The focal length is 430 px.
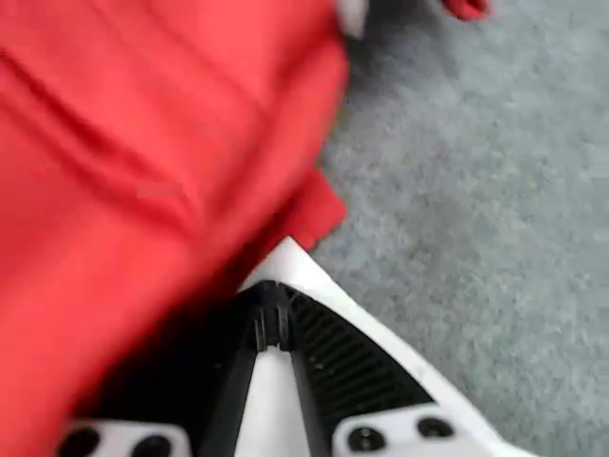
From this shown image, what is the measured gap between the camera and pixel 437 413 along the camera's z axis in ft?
0.27

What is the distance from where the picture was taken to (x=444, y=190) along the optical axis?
15.0 centimetres

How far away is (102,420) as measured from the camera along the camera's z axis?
77mm

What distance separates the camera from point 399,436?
7.5 cm

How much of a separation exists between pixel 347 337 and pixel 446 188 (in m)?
0.07

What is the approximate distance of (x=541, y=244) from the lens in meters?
0.16

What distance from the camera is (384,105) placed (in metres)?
0.15

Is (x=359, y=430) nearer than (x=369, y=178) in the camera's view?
Yes

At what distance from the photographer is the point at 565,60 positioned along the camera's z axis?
161mm

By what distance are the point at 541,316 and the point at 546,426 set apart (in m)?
0.04

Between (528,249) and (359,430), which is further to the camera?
(528,249)

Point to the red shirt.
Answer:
[142,162]

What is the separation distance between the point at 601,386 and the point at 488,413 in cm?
5.0

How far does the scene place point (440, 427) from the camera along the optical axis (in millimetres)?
79

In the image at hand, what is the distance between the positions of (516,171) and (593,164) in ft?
0.11

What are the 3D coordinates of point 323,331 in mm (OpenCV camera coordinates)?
(7, 27, 107)

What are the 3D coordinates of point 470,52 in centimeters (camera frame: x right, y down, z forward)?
(6.2, -5.9, 15.3)
